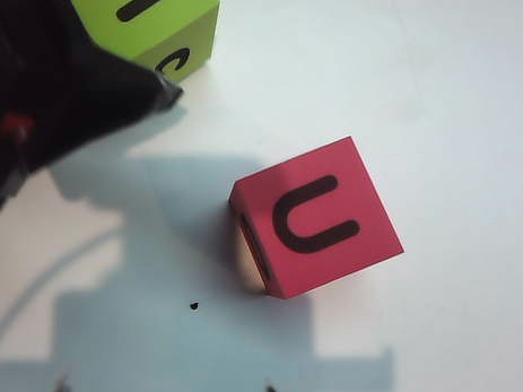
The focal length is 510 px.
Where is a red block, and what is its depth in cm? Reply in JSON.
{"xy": [314, 220], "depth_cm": 19.8}
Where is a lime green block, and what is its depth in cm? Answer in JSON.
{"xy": [146, 7], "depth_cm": 20.6}
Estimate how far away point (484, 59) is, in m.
0.264
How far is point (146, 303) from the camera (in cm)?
23.9
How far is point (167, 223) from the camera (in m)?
0.245
